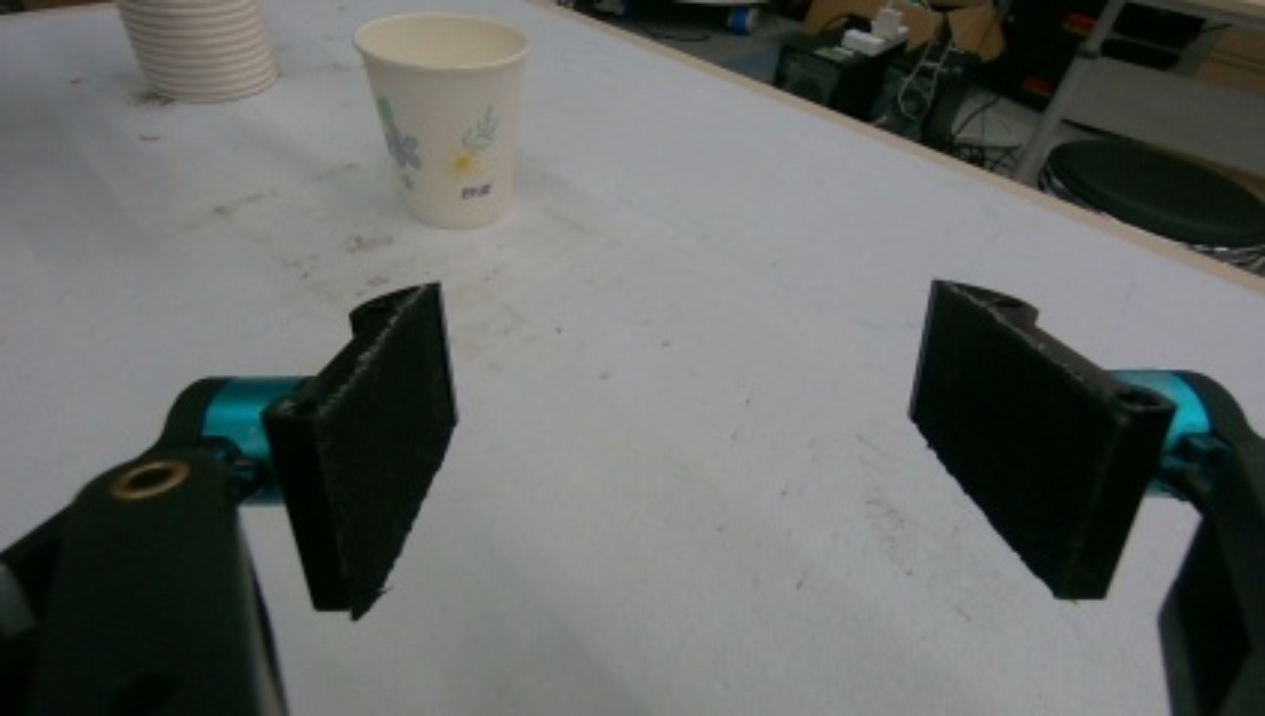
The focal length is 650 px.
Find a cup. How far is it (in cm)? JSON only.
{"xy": [449, 174], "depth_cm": 29.3}
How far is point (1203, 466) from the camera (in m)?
0.074
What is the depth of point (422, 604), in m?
0.180
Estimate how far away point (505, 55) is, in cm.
30.5
